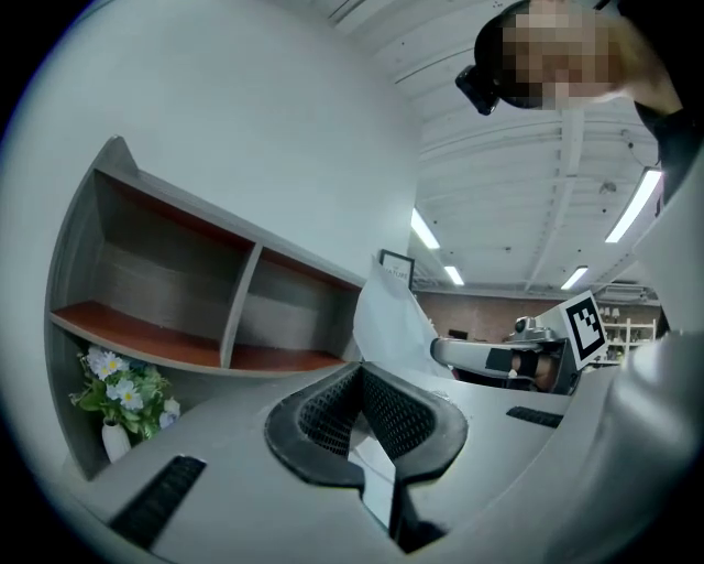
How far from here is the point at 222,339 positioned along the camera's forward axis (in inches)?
9.36

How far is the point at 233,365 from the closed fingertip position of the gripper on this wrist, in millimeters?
258

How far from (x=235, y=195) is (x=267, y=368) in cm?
37.0

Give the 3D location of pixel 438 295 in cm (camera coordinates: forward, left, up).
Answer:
(503.0, -265.5, -46.2)

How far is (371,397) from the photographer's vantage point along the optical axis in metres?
0.090

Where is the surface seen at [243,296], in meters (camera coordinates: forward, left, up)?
(0.229, 0.175, -0.024)

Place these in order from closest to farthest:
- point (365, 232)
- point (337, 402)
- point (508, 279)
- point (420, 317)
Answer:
point (337, 402)
point (420, 317)
point (365, 232)
point (508, 279)

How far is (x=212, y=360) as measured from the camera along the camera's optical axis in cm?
20.4

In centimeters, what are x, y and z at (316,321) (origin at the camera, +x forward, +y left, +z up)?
(46.8, 11.6, -11.6)

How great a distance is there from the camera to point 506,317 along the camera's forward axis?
11.823ft

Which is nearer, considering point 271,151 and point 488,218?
point 271,151

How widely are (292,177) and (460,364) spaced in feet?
1.696

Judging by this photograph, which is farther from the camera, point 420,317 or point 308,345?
point 308,345

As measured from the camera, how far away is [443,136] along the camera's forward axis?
119.2 centimetres

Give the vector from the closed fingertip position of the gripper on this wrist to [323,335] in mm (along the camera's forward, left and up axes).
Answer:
(377, 106, -112)

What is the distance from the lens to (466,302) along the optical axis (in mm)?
4426

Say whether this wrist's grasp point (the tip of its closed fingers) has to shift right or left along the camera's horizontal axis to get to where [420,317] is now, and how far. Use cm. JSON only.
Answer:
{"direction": "right", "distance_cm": 6.2}

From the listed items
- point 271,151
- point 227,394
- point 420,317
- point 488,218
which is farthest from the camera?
point 488,218

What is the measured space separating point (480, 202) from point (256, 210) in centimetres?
257.5

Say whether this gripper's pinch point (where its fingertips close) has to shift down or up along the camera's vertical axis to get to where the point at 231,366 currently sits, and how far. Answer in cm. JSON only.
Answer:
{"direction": "down", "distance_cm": 8.6}

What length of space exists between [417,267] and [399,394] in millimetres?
4671

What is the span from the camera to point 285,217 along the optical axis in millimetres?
387

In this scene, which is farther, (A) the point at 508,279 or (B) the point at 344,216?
(A) the point at 508,279

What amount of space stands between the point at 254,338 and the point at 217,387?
14.8 cm

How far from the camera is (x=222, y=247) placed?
11.47 inches

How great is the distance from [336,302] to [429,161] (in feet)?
6.447

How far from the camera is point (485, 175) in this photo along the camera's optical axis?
1411mm
